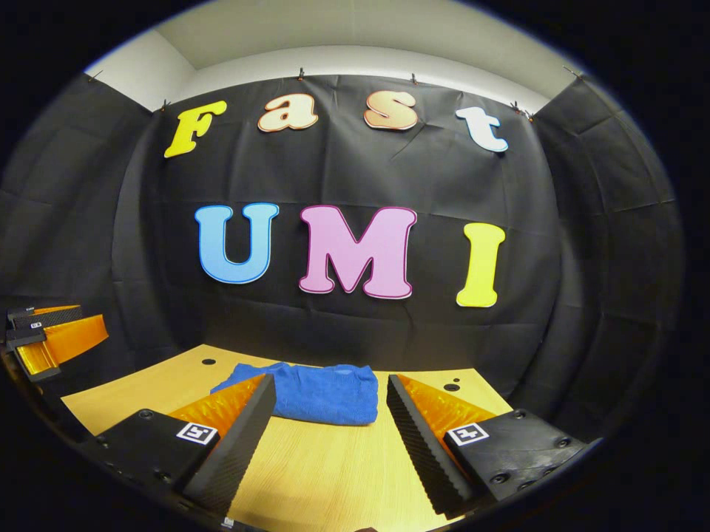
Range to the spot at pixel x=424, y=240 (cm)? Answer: 72
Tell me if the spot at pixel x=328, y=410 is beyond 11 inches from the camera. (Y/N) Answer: Y
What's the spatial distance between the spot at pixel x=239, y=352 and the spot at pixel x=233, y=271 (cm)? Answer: 38
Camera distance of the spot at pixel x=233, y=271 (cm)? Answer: 74
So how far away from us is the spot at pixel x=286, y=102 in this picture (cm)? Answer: 70
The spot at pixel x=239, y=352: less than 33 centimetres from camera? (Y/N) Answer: N
